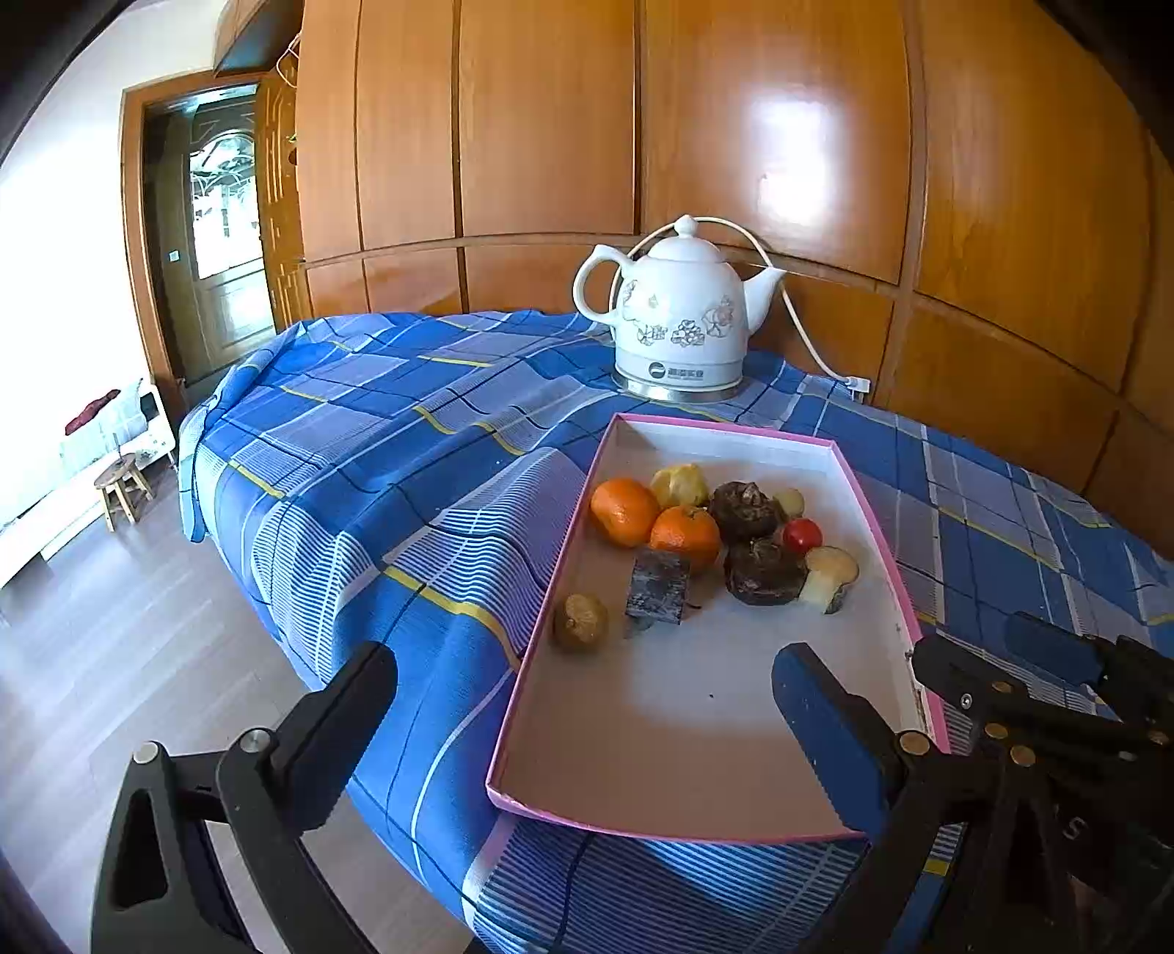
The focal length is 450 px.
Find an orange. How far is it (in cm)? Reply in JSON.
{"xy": [625, 508], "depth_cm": 25.4}
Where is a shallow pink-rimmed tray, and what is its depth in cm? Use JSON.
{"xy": [662, 733], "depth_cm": 17.8}
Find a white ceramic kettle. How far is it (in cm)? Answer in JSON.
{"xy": [682, 323], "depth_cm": 41.3}
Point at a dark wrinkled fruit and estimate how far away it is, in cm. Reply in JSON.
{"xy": [764, 574], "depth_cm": 22.4}
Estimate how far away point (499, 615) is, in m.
0.211
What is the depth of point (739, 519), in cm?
26.3
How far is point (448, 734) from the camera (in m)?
0.161
